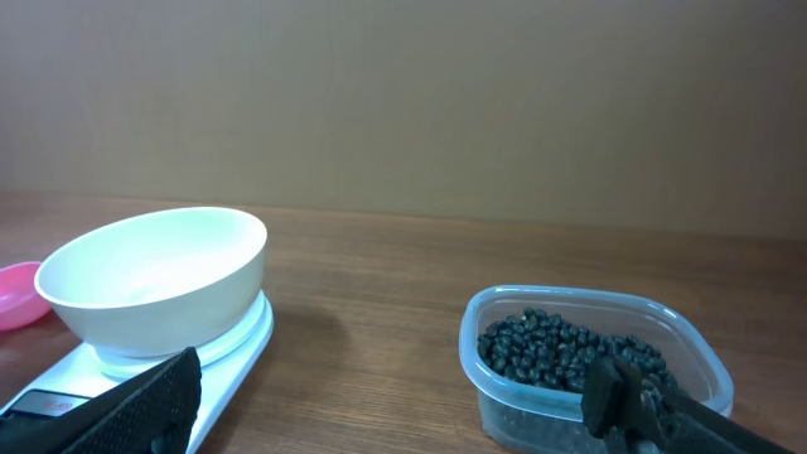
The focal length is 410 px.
Query: How far from the tips of my gripper is the white bowl at (x=149, y=284) (inches)? A rough figure will do. Number only.
Result: 15
Query: Give the lateral move that would center the gripper on the white scale at (x=88, y=372). I need it in inches. A rough figure will do.
Result: left by 10
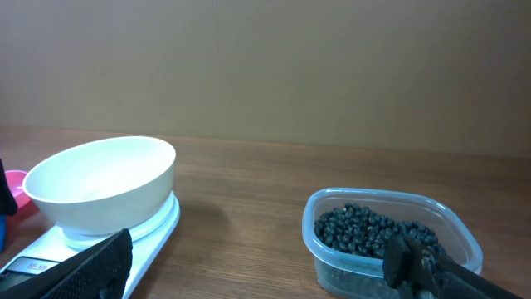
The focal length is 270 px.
Query: How far from the tips of my gripper is the white scale at (x=60, y=244) (inches)? A rough figure will do. Number only.
Result: 13
Query: Give the lateral move that would center the gripper on the white bowl at (x=98, y=187). I need it in inches. A rough figure will do.
Result: left by 9
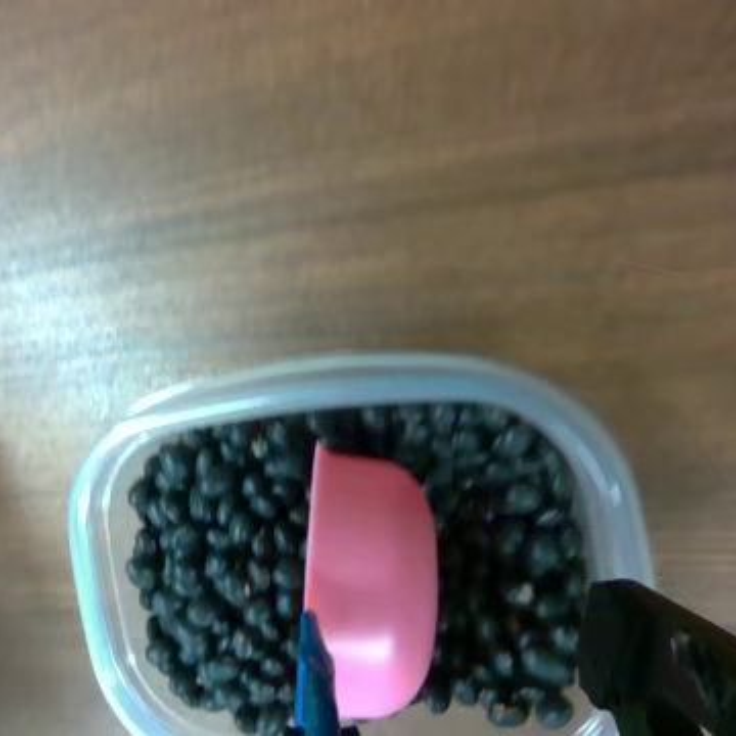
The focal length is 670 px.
Query: How far from the tips of my gripper is the pink scoop at (x=371, y=555) (inches)? A rough figure will do. Number only.
Result: 3
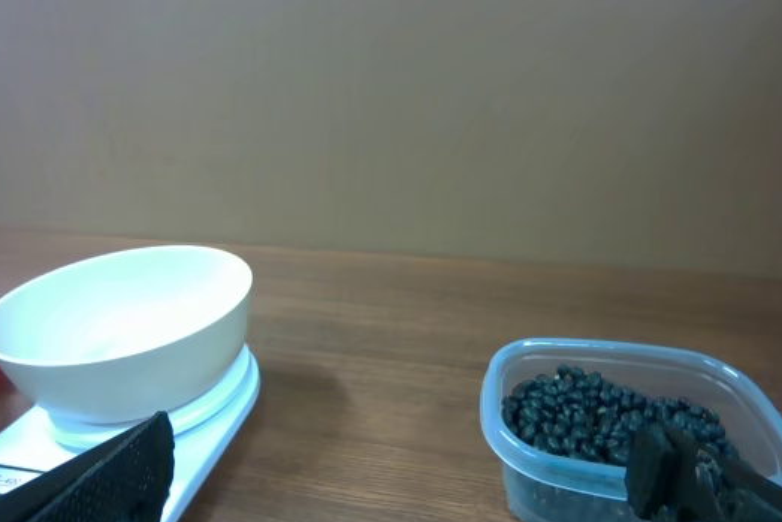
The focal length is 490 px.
Query: How far from the tips of my gripper is the white scale at (x=44, y=440) (inches)? A rough figure will do. Number only.
Result: 13
